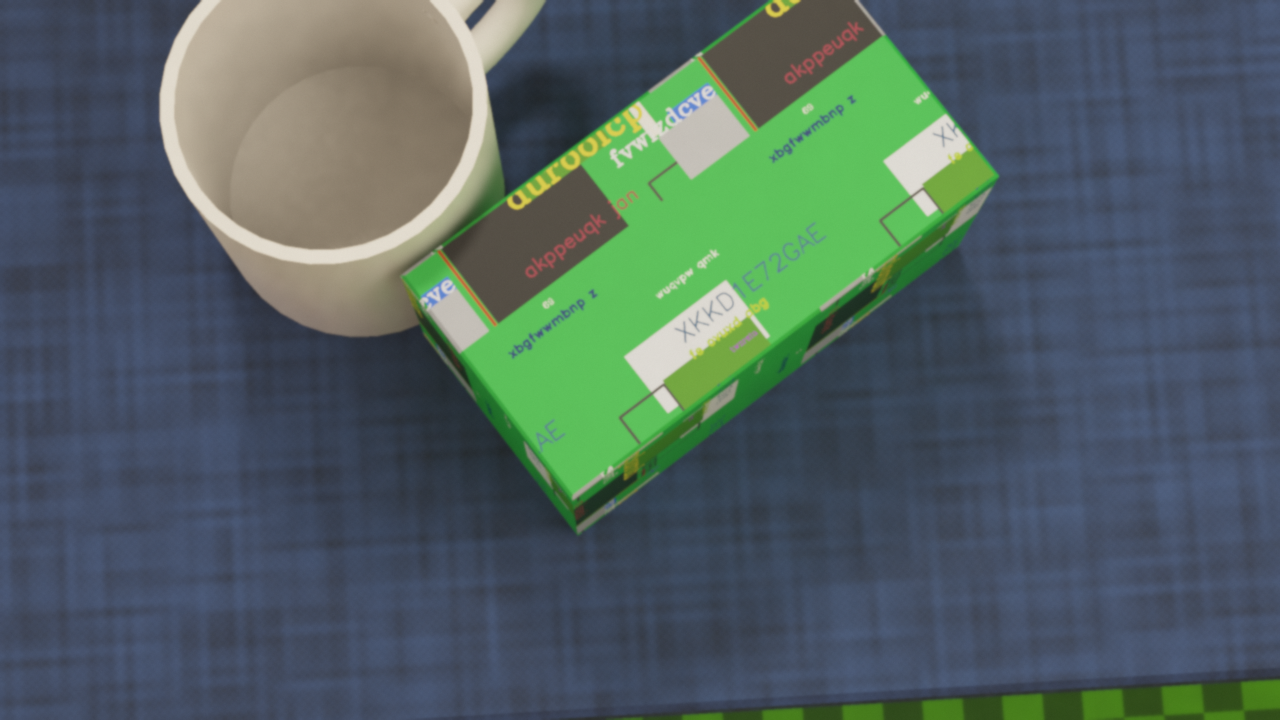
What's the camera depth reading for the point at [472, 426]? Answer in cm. 71.1
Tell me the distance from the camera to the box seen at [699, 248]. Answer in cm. 63.6
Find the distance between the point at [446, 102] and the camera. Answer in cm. 72.0
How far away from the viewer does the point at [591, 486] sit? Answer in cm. 63.0
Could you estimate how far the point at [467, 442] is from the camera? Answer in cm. 71.0
